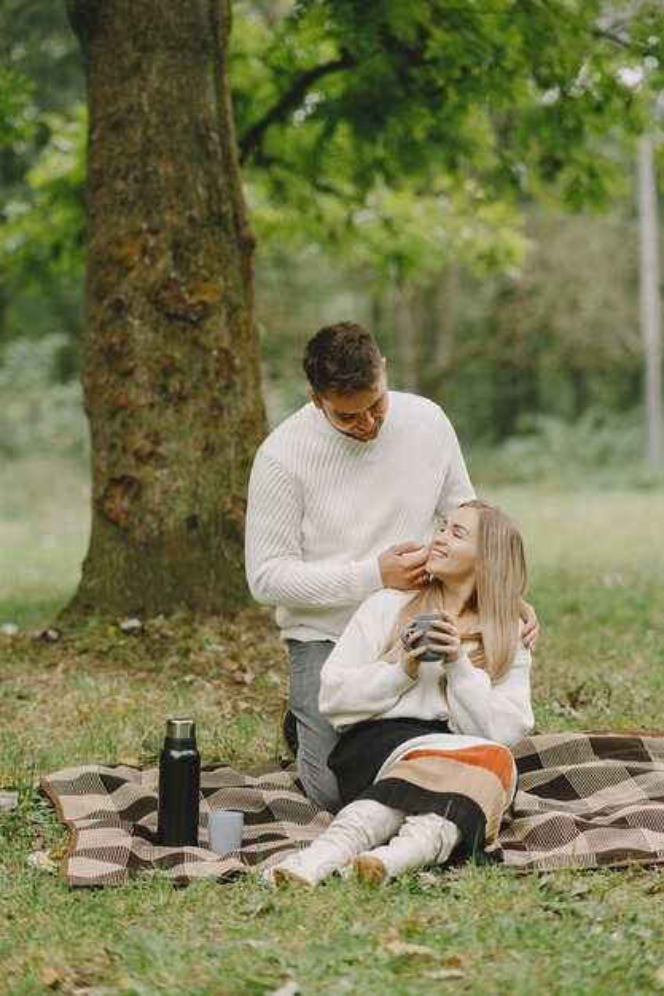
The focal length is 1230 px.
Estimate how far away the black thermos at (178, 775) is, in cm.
384.2
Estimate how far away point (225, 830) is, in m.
3.836
